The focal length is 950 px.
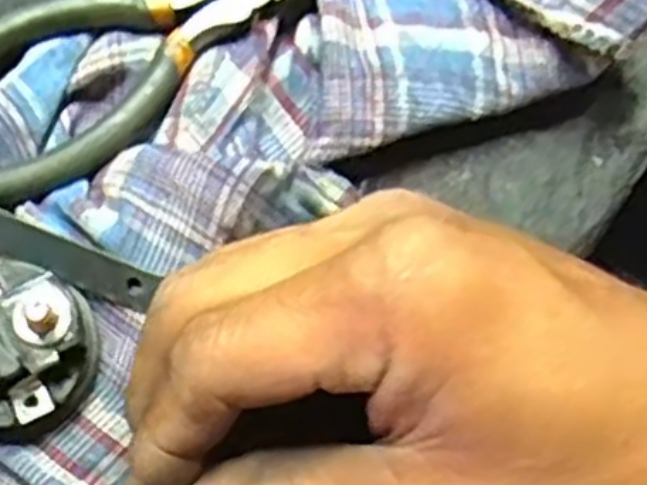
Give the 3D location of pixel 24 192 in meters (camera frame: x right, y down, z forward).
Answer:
(-0.083, -0.014, 0.255)

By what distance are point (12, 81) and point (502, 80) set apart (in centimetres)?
13.7

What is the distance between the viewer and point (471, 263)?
7.50 inches

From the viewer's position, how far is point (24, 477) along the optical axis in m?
0.240

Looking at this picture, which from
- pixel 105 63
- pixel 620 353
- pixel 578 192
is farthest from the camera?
pixel 578 192

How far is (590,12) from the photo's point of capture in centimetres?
27.0

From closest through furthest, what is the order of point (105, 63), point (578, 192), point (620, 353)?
1. point (620, 353)
2. point (105, 63)
3. point (578, 192)

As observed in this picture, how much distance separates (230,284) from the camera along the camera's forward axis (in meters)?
0.211

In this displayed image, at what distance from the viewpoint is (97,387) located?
25.2 cm

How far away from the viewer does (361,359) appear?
190 mm

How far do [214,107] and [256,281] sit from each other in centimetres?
7.5

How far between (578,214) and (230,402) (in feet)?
0.439

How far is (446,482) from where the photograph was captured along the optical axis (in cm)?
19.8

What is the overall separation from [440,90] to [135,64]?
85 mm

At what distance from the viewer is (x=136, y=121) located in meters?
0.259

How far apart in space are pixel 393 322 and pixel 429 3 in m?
0.132

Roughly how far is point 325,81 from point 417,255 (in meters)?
0.098

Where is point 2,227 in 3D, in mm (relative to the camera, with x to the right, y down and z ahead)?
(-89, -4, 250)

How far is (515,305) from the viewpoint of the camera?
0.192 metres

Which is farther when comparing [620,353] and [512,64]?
[512,64]

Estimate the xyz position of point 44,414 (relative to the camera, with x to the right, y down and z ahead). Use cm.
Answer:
(-7.2, 4.5, 23.6)

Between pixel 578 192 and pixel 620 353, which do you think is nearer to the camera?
pixel 620 353

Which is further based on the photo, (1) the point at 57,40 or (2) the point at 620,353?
(1) the point at 57,40
